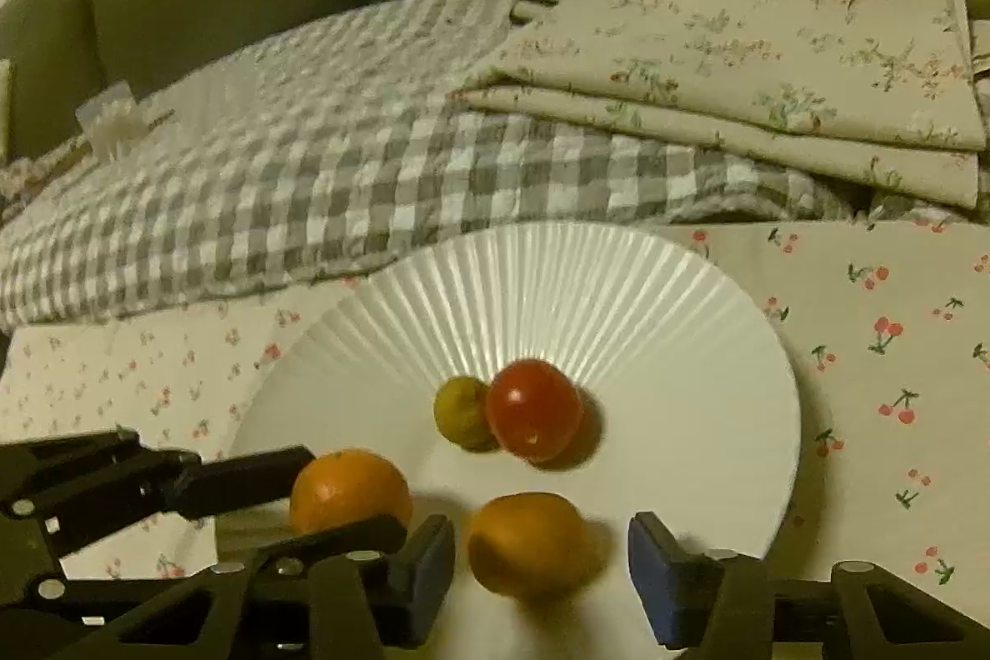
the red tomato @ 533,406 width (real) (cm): 3.5
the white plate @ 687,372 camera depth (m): 0.216
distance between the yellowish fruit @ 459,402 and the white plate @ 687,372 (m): 0.084
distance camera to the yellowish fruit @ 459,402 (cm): 23.2
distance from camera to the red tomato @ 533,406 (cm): 21.4
